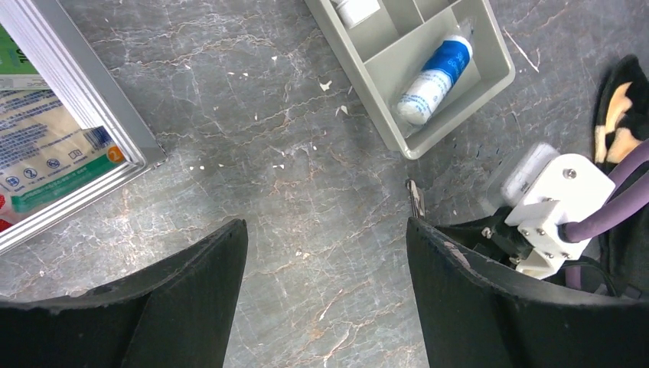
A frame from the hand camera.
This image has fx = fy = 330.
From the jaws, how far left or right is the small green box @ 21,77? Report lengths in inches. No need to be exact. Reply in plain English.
Relative to the jaws, the side-to-side position of the small green box @ 21,77 is 6 inches to the left.
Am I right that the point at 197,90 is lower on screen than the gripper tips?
No.
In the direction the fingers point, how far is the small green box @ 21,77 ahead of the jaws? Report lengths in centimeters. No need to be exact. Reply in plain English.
Moving straight along its axis, the tool tip reaches the level of the small green box @ 21,77 after 7 centimeters.
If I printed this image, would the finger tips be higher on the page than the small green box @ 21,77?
No.
